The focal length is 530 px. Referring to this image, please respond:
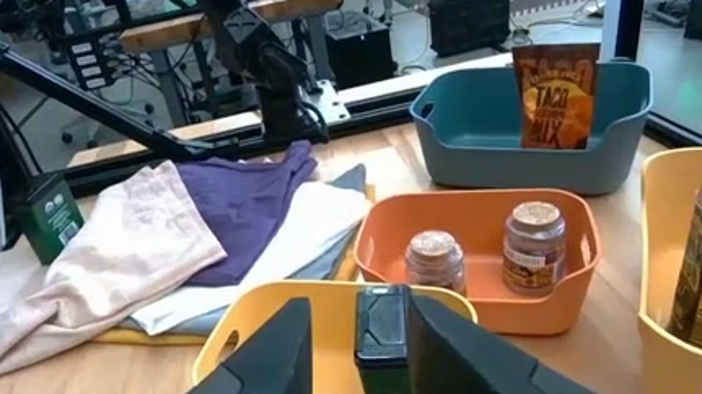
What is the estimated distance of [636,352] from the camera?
0.340 m

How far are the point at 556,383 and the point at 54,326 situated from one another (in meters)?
0.445

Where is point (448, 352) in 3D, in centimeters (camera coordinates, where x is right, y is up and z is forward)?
(1.5, -2.4, 8.1)

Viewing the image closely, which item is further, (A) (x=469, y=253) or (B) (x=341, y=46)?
(B) (x=341, y=46)

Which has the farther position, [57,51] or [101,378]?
[57,51]

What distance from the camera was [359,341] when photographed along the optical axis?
265mm

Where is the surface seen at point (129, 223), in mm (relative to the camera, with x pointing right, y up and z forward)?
(-236, -28, 546)

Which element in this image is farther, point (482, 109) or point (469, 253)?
point (482, 109)

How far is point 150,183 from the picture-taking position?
598 mm

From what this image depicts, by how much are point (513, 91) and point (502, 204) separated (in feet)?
0.767

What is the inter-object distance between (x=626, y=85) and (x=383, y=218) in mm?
295

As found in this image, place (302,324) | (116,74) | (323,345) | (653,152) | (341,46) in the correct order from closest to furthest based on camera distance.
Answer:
(302,324)
(323,345)
(653,152)
(116,74)
(341,46)

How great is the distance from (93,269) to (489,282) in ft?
1.143

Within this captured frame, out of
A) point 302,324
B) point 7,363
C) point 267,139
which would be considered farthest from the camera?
point 267,139

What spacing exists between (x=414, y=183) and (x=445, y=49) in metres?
3.339

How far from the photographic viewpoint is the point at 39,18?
2009 millimetres

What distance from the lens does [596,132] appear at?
0.582 meters

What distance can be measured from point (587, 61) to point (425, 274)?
25.5 centimetres

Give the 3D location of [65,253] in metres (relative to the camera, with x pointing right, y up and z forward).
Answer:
(-0.283, -0.055, 0.502)

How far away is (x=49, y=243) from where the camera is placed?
0.515 m

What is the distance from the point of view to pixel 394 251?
1.424 ft

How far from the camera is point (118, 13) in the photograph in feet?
6.666

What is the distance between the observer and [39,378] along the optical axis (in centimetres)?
38.9
